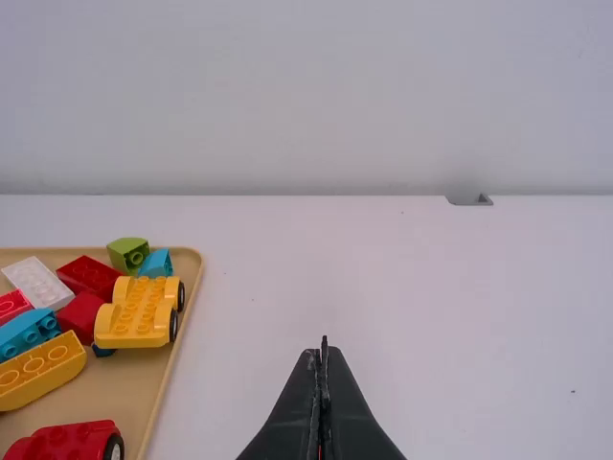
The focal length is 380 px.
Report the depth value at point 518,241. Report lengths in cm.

47.0 centimetres.

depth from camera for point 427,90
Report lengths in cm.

Somewhere near 51.4 centimetres.

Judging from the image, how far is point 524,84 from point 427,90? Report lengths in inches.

My estimate is 5.3 inches.

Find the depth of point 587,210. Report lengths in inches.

Approximately 21.2 inches.

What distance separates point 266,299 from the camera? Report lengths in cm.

Close to 37.9 centimetres.

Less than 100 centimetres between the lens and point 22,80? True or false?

true

